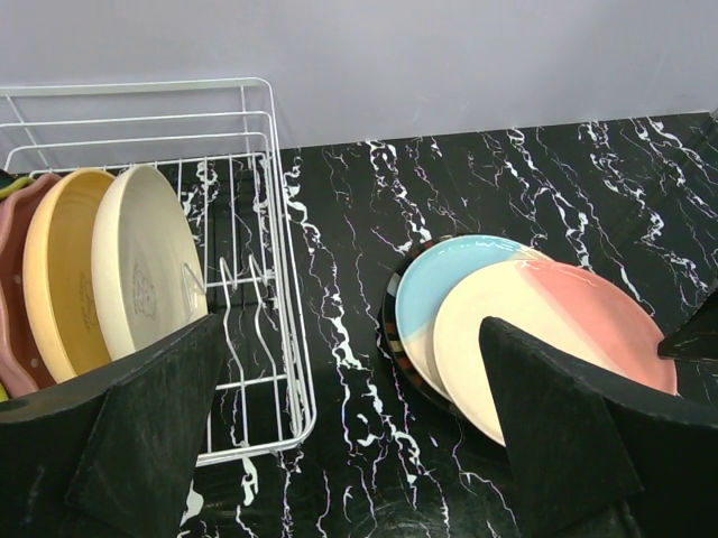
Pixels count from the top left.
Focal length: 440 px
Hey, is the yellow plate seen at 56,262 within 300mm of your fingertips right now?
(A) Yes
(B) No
A
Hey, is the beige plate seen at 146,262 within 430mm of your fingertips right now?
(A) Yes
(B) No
A
